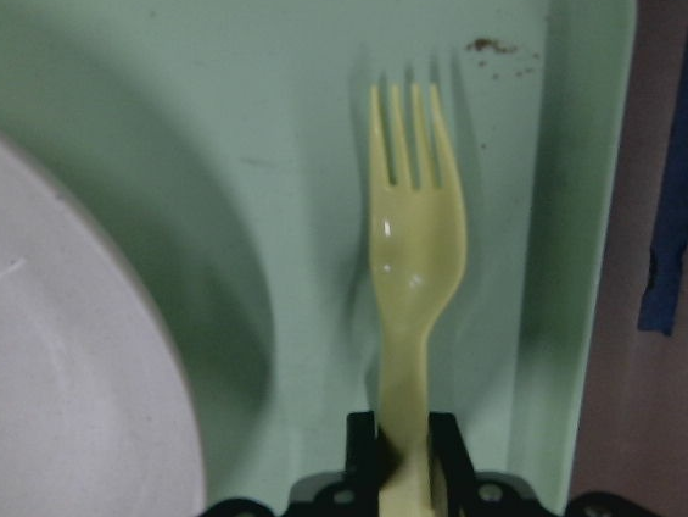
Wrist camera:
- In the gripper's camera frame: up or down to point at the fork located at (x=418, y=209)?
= up
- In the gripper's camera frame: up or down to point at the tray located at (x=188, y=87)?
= up
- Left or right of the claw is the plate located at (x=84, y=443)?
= left
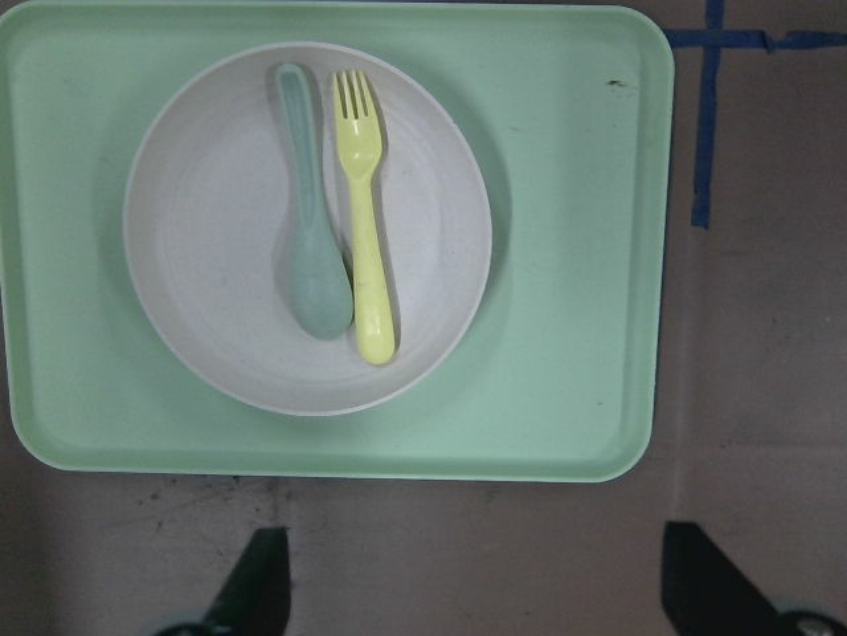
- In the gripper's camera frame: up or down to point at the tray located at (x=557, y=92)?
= up
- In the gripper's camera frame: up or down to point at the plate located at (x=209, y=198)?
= up
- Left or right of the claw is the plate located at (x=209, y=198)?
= left
